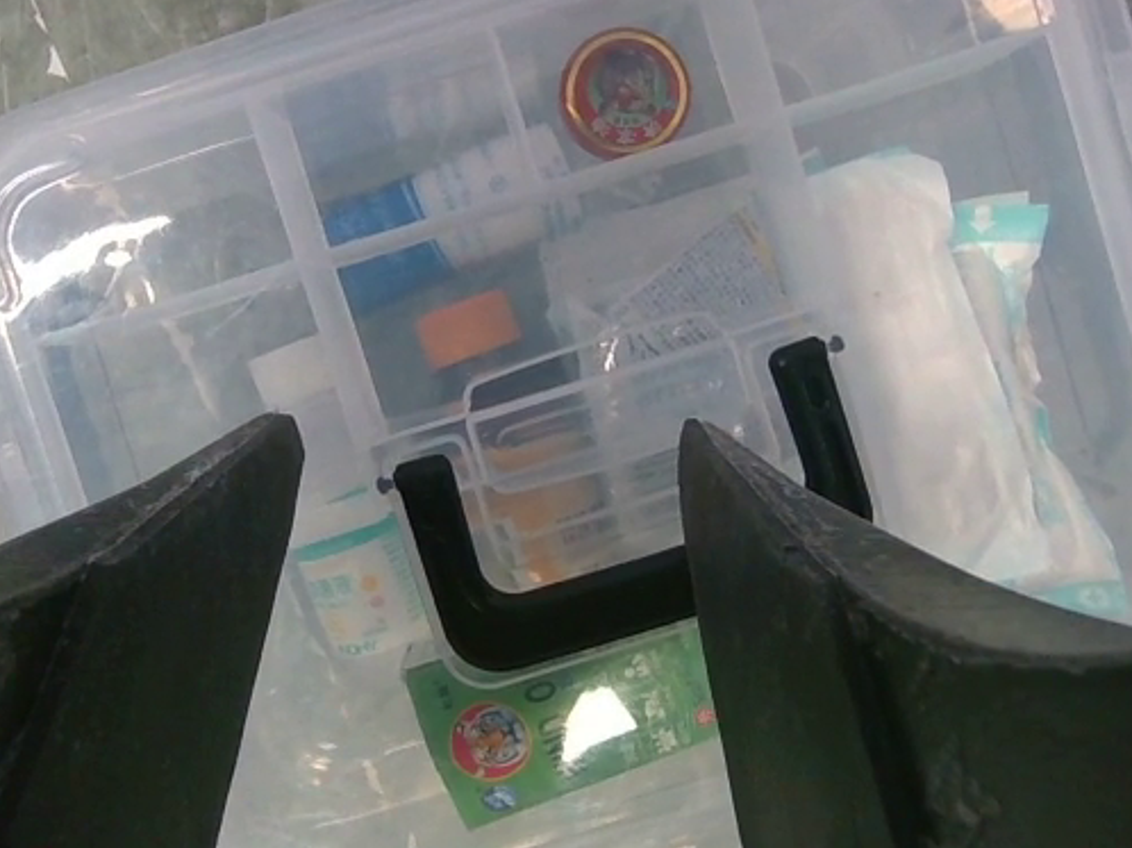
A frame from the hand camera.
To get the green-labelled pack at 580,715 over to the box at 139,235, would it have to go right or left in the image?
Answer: left
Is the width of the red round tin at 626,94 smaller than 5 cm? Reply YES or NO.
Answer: YES.
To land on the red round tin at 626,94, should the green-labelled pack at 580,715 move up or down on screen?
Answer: up
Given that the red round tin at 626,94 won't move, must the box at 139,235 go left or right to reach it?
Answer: right
